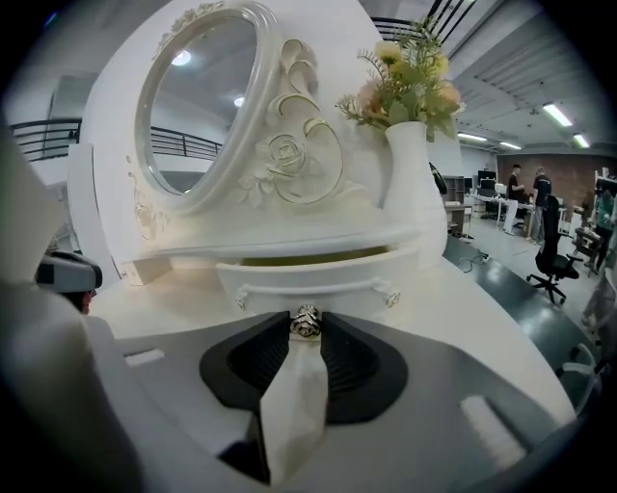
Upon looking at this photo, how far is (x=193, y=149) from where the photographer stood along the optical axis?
2891 mm

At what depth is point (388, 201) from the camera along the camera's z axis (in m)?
0.20

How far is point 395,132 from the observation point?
0.508 feet

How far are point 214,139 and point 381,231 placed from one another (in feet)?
15.34

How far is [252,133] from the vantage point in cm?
20.2

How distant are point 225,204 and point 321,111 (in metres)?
0.24

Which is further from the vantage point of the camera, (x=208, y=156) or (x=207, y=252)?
(x=208, y=156)

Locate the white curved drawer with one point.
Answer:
(308,278)

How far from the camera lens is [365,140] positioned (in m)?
0.19

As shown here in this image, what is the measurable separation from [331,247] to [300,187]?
0.480 ft

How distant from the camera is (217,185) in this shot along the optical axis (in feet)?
0.80

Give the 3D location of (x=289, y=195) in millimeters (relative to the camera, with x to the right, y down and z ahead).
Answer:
(-29, -81, 238)

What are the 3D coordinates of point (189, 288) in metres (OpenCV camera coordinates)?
(-0.260, 0.100, 0.265)

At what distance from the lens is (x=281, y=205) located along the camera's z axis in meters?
0.25

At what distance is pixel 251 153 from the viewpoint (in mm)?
220

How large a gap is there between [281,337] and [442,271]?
239mm

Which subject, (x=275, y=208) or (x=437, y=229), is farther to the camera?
(x=275, y=208)

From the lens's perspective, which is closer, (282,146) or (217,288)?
(282,146)
